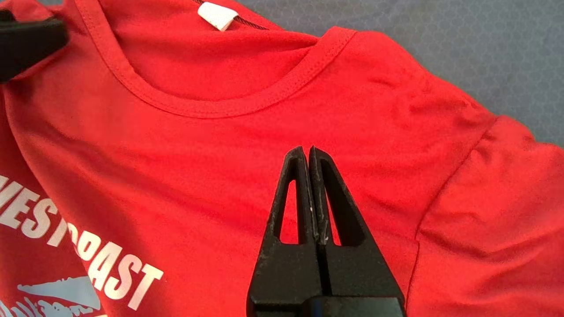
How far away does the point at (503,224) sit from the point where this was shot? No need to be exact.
7 in.
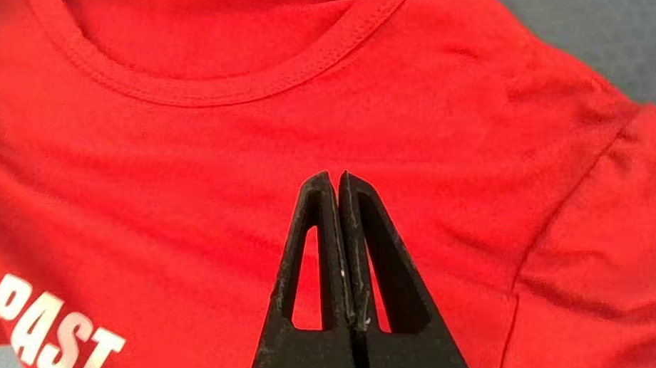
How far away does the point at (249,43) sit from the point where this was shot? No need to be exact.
9 in.
